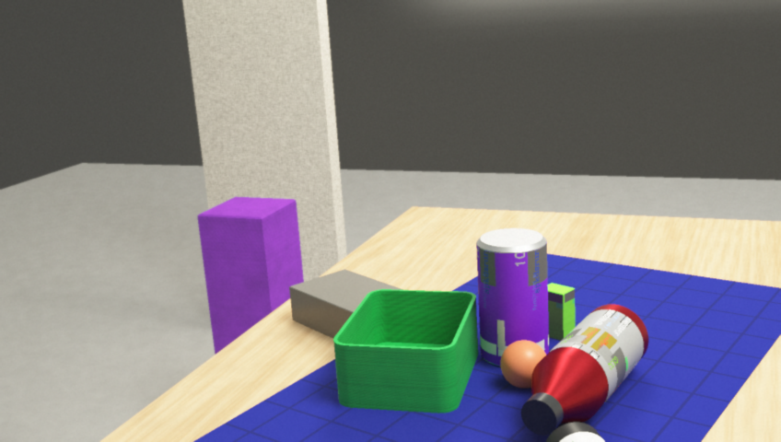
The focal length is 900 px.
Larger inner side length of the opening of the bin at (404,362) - 133 mm
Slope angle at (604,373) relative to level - 65°
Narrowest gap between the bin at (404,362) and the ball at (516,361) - 31 mm
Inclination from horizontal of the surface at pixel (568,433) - 18°
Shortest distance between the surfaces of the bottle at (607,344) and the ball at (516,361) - 7 mm
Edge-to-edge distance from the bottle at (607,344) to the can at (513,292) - 30 mm
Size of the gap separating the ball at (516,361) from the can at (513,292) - 10 mm
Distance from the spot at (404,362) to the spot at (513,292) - 127 mm
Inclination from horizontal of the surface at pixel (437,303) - 90°
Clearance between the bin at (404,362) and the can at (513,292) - 3 mm
